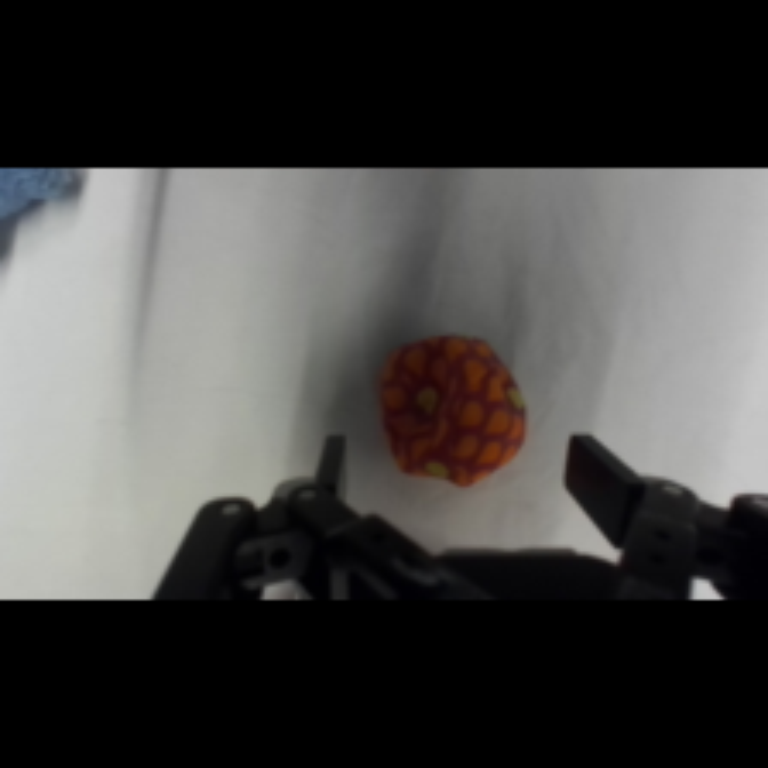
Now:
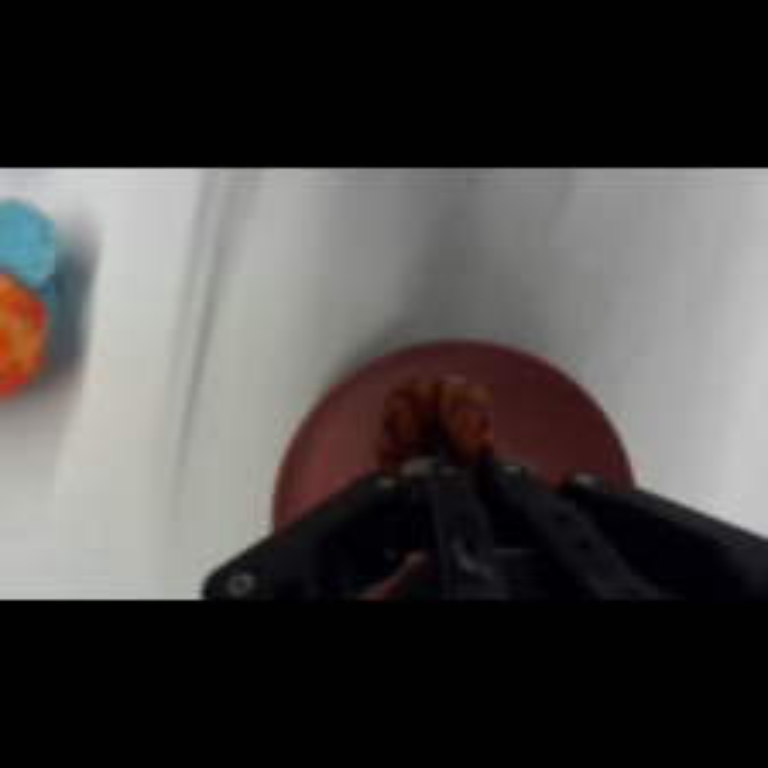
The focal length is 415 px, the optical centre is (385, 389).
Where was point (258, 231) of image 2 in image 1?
[160, 460]
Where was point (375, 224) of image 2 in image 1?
[294, 450]
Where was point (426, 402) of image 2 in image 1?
moved
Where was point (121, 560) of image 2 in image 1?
out of view
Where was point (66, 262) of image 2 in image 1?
out of view
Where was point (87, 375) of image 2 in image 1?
out of view
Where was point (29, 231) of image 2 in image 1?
out of view
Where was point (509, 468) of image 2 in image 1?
on the gripper
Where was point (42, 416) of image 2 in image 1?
out of view
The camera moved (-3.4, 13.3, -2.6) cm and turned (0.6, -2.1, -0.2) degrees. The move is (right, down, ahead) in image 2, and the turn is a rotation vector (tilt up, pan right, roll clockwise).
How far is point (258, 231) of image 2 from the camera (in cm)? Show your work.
Same point in image 1: (160, 460)
Lens distortion: small
Without the rotation = (160, 460) rotated by (-0.6, 2.1, 0.2) degrees = (179, 462)
Disparity in y = 462 - 231 = 231 px
Pixels from centre = 462 - 389 = 73 px
Depth = (focal length · move down - pixels from centre · move ahead) / disparity = (415 · 13.3 - 73 · (-2.6)) / 231 = (5519.5 - (-189.8)) / 231 = 5709.3 / 231 = 24.7 cm
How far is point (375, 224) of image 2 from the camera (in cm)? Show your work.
Same point in image 1: (294, 450)
Lens distortion: small
Without the rotation = (294, 450) rotated by (-0.6, 2.1, 0.2) degrees = (309, 454)
Disparity in y = 454 - 224 = 230 px
Pixels from centre = 454 - 389 = 65 px
Depth = (focal length · move down - pixels from centre · move ahead) / disparity = (415 · 13.3 - 65 · (-2.6)) / 230 = (5519.5 - (-169)) / 230 = 5688.5 / 230 = 24.7 cm
